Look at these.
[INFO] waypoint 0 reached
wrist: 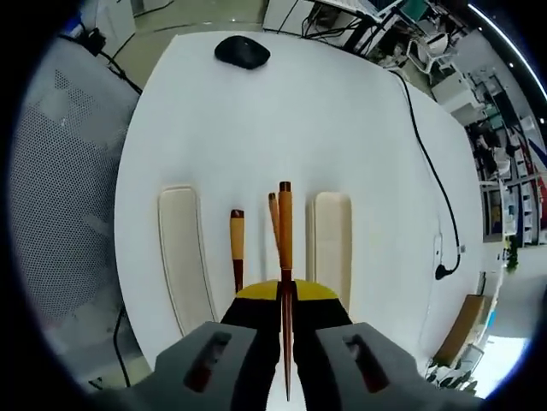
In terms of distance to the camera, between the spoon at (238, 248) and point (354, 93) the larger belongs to point (354, 93).
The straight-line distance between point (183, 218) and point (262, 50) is 29.3 cm.
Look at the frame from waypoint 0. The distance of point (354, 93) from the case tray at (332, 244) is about 28.1 cm.
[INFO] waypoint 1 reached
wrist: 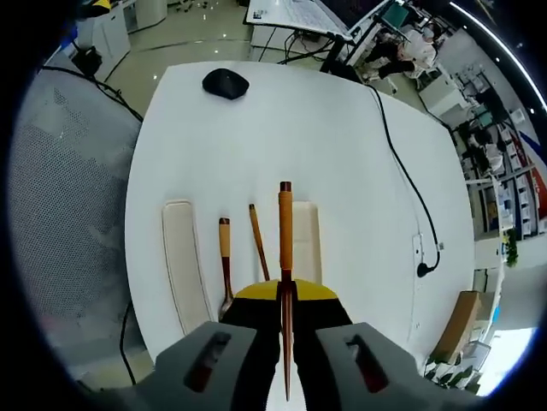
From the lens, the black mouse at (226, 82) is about 28.8 cm away.
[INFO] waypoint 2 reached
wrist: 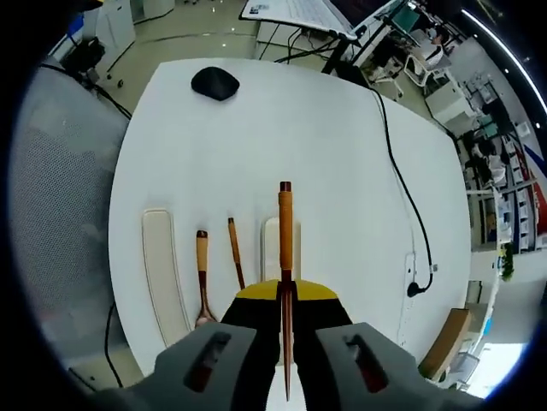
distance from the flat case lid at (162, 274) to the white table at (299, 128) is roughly 33.1 cm
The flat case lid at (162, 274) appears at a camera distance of 20.5 cm.
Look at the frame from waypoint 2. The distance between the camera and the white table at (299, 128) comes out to 31.1 cm.
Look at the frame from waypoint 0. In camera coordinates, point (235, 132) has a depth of 22.1 cm.
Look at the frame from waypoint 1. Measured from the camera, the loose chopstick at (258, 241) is 25.9 cm away.
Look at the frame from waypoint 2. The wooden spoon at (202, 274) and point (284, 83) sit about 38.7 cm from each other.
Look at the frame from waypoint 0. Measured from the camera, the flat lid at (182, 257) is 18.3 cm away.
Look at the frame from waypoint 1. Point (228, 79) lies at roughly 28.7 cm from the camera.
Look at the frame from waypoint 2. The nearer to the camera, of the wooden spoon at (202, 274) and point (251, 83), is the wooden spoon at (202, 274).
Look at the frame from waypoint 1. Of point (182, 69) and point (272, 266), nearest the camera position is point (272, 266).
